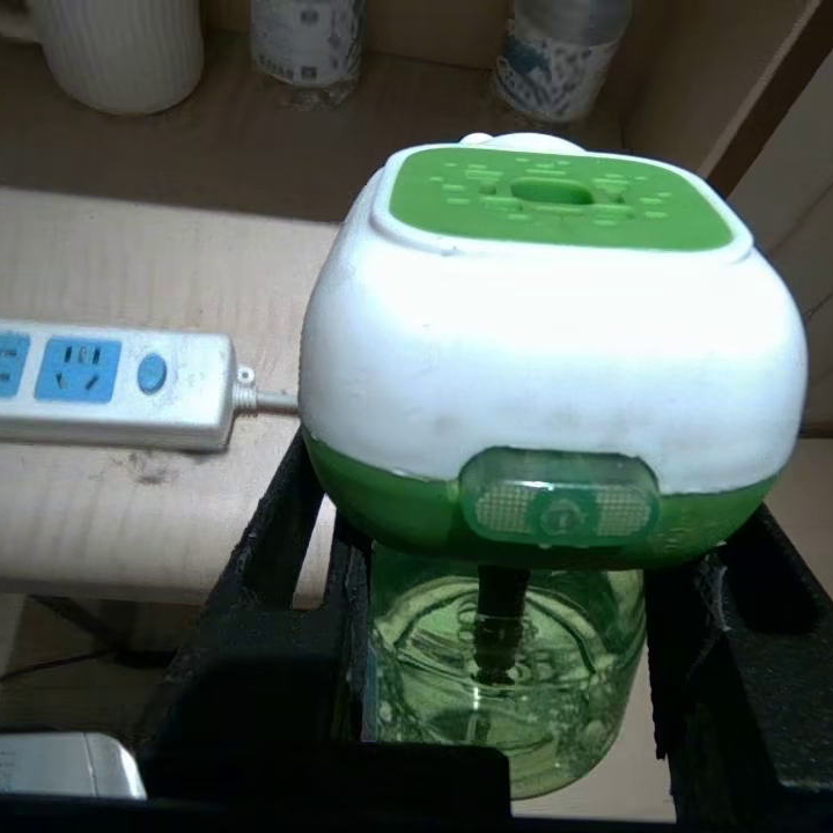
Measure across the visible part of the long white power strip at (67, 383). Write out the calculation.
Physical size: about 5.6 cm
Opposite edges: (65, 442), (71, 325)
Size in pixels = sqrt((71 - 65)^2 + (442 - 325)^2) = 117 px
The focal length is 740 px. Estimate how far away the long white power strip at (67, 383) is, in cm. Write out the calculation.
Distance = focal length * physical size / size in pixels = 740 * 5.6 / 117 = 35.4 cm
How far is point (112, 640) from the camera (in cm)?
98.7
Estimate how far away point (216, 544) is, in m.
0.356
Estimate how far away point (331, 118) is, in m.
0.475
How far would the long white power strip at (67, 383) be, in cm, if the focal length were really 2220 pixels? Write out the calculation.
Distance = focal length * physical size / size in pixels = 2220 * 5.6 / 117 = 106.3 cm
